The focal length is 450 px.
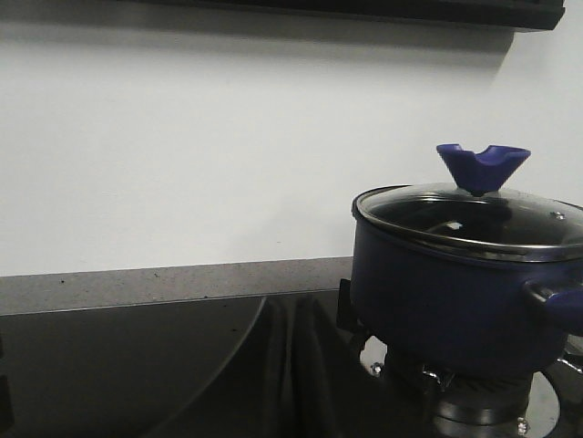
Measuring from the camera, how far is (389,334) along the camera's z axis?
1.007 feet

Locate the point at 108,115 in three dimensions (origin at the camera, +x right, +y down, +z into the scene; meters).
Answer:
(-0.200, -0.093, 0.494)

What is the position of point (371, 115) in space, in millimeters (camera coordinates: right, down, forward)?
(100, -108, 569)

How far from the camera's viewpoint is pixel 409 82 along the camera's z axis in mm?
569

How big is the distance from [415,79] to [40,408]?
51.6 centimetres

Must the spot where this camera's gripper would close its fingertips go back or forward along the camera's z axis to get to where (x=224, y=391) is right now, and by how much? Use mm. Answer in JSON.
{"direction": "back", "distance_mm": 46}

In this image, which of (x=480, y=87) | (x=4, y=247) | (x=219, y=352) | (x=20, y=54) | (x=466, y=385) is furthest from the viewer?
(x=480, y=87)

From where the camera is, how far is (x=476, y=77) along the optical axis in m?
0.589

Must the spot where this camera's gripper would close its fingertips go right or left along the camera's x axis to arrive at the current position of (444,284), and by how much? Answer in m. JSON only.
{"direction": "right", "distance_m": 0.091}

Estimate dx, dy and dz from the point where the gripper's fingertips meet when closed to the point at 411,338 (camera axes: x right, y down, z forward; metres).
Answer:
(0.078, 0.056, 0.177)

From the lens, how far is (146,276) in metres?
0.540

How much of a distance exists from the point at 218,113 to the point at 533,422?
1.362ft

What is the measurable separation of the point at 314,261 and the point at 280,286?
0.285 ft

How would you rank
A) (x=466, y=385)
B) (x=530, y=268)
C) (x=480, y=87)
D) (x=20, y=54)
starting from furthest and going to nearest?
(x=480, y=87) > (x=20, y=54) > (x=466, y=385) > (x=530, y=268)

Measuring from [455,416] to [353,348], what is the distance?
0.337ft

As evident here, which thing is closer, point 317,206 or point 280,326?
point 280,326

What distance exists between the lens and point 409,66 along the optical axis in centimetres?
56.3

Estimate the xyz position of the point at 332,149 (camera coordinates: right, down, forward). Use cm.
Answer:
(5.2, -6.6, 57.0)

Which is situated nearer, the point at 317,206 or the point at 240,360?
the point at 240,360

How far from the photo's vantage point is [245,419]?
63 millimetres

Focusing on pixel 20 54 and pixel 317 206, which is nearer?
pixel 20 54

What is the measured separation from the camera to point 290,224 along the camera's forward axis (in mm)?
588

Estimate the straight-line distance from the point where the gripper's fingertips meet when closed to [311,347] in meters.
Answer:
0.031

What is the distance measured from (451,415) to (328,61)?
0.391 m

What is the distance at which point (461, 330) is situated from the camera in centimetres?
27.0

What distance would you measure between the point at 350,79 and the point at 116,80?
0.268 m

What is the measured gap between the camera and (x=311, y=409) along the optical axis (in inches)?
2.80
